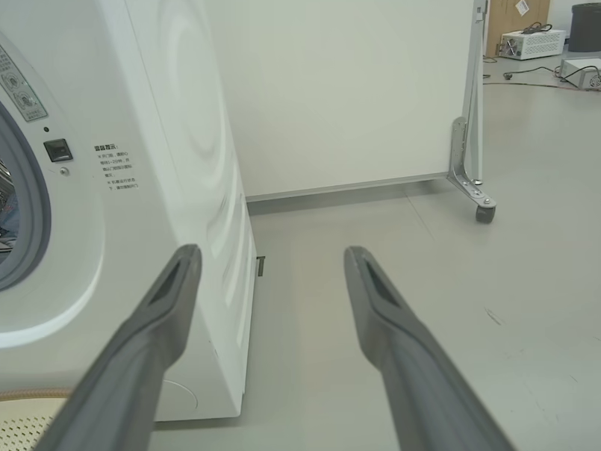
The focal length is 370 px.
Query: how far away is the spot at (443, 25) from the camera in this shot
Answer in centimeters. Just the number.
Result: 87.7
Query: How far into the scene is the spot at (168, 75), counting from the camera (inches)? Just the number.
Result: 15.0
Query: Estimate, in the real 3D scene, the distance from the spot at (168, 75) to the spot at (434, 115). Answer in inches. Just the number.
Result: 31.1
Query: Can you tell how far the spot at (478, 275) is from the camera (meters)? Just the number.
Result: 0.797
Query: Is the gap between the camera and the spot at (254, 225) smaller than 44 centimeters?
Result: no
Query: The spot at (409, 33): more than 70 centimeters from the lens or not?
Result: yes
